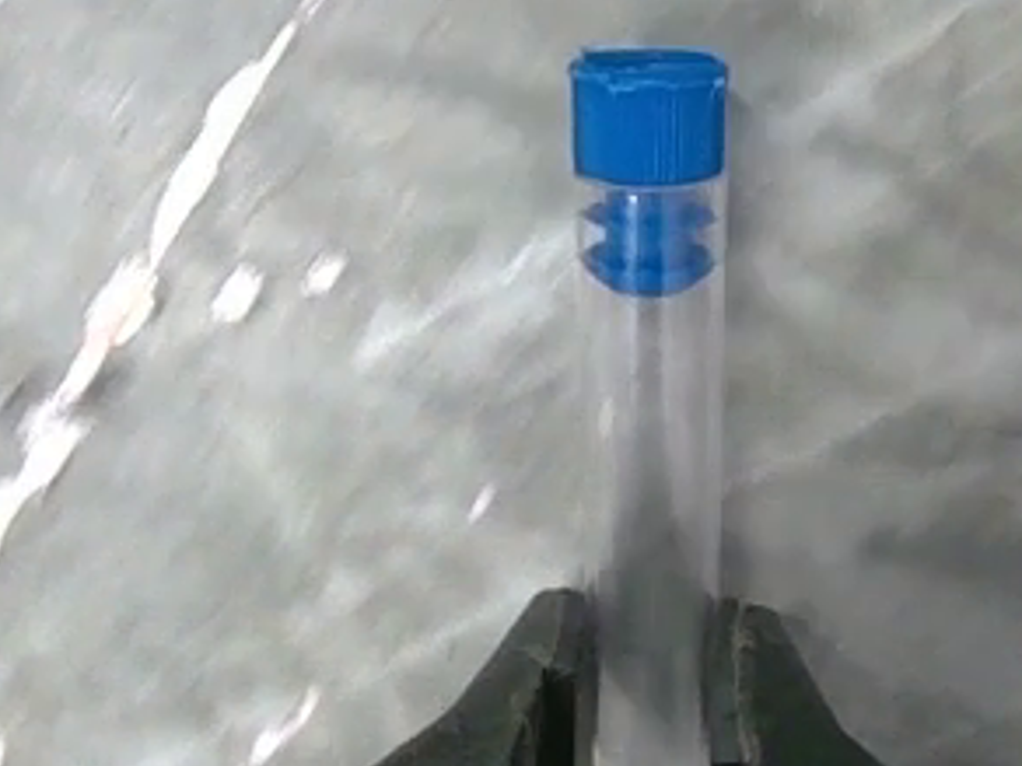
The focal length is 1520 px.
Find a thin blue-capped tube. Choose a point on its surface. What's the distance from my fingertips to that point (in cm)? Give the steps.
Where the fingertips would meet: pixel (665, 642), depth ≈ 14.9 cm
Thin blue-capped tube: pixel (649, 92), depth ≈ 12.5 cm
Ahead = object depth − fingertip depth = 12.5 − 14.9 = -2.4 cm
Right of the fingertips ≈ 0.0 cm
Down from the fingertips ≈ -4.8 cm
Straight-line distance = √(ahead² + right² + down²) = √((-2.4)² + 0.0² + (-4.8)²) = 5.4 cm
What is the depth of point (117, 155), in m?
0.141
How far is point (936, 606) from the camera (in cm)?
15.1
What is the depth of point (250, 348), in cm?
14.7
